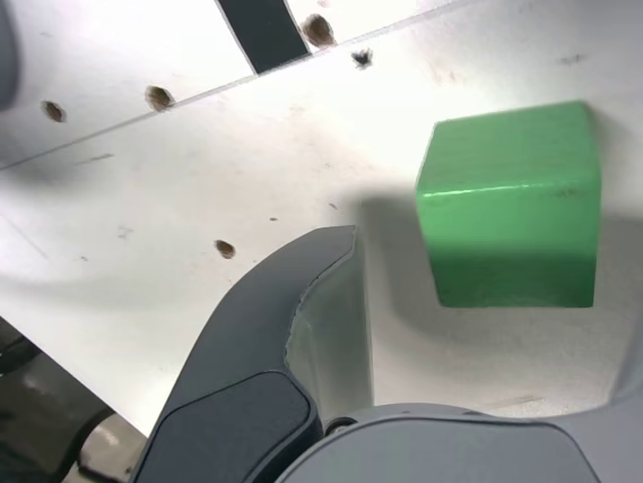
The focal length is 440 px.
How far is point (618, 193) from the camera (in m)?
0.131
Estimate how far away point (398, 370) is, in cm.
22.2
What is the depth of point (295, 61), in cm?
13.0
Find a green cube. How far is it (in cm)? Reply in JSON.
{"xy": [509, 186], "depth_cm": 9.7}
